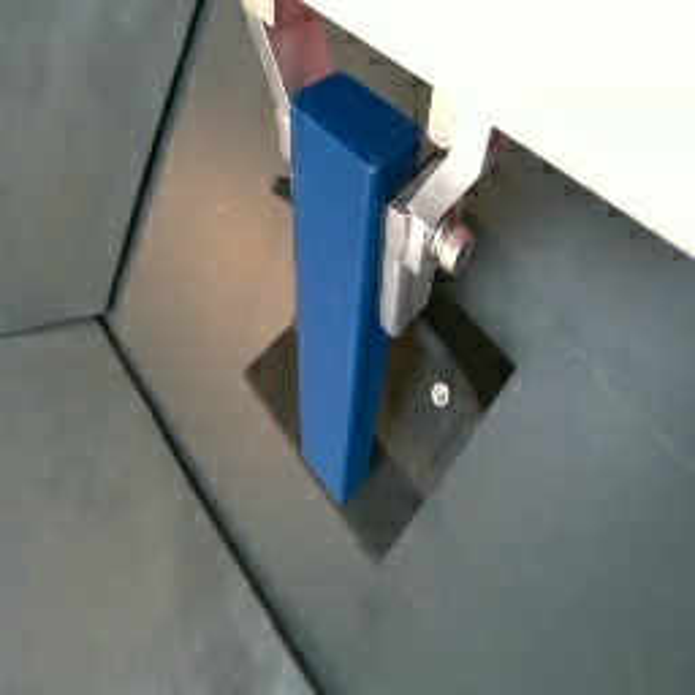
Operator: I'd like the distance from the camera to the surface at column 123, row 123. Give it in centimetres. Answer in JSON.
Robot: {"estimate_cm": 32.8}
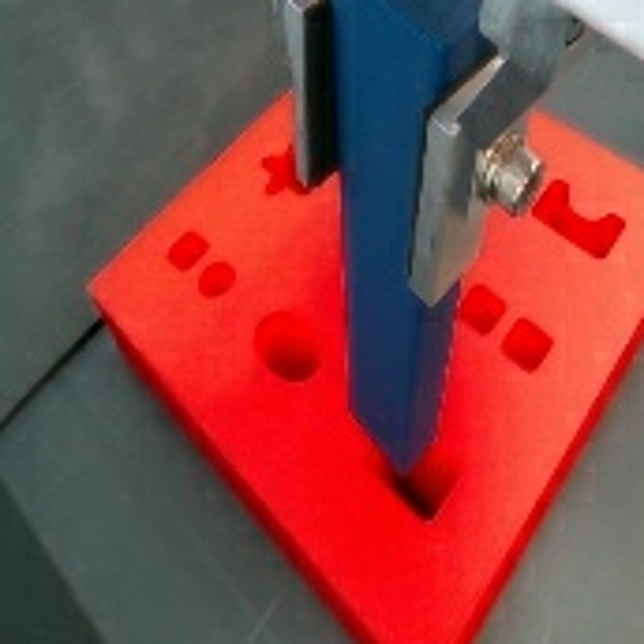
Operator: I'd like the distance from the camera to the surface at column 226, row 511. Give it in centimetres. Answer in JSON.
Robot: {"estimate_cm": 30.3}
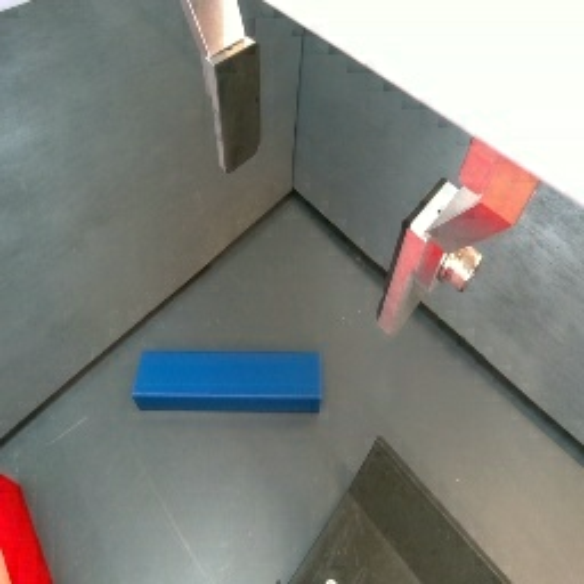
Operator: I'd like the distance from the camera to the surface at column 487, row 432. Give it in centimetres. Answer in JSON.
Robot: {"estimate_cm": 28.8}
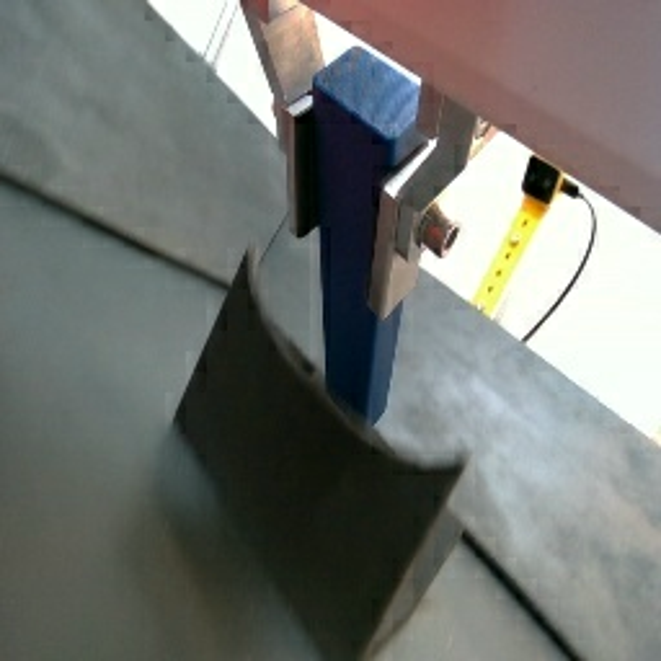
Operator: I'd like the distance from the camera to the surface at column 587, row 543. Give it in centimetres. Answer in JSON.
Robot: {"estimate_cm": 32.7}
